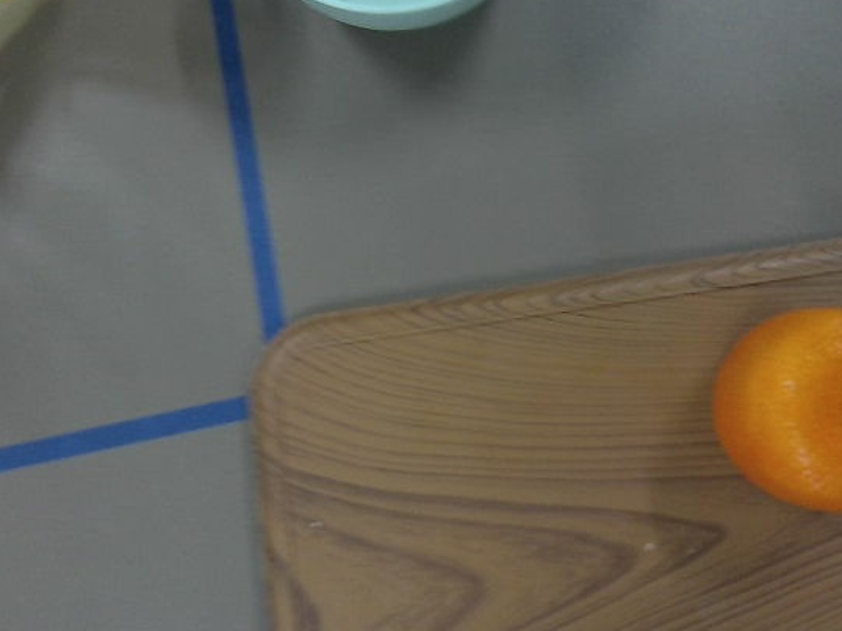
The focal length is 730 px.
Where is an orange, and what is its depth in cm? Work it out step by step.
Pixel: (827, 396)
Opposite edges: (828, 309), (828, 511)
Size in pixels = 511 − 309 = 202 px
Real size ≈ 7.1 cm
Distance from the camera = focal length × real size / size in pixels = 730 × 7.1 / 202 = 25.7 cm
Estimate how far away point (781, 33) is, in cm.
32.8
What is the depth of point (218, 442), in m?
0.301
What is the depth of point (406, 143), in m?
0.322
